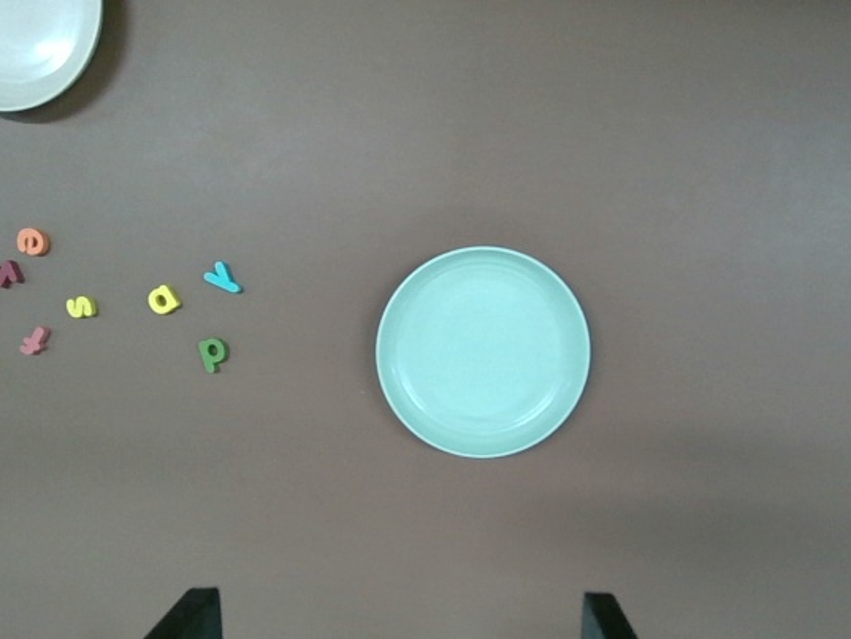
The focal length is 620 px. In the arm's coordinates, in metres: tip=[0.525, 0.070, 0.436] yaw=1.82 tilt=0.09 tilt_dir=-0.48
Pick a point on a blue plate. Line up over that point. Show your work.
Blue plate: pixel (484, 349)
Going straight down, the gripper lands at: (457, 363)
Error right in the image: about 0.025 m
Error up in the image: about 0.014 m
Image right, in the arm's axes = (cos(yaw), sin(yaw)) = (cos(1.82), sin(1.82)) = (-0.247, 0.969)
Image up, in the arm's axes = (-sin(yaw), cos(yaw)) = (-0.969, -0.247)
Move = error right * image right + error up * image up = 0.025 * (-0.247, 0.969) + 0.014 * (-0.969, -0.247) = (-0.020, 0.021) m
Goal = tip + move = (0.525, 0.070) + (-0.020, 0.021) = (0.505, 0.091) m
Distance to move = sqrt((-0.020)^2 + 0.021^2) = 0.029 m
Lined up before moving (within 0.02 m)? 0.029 >= 0.02, so no
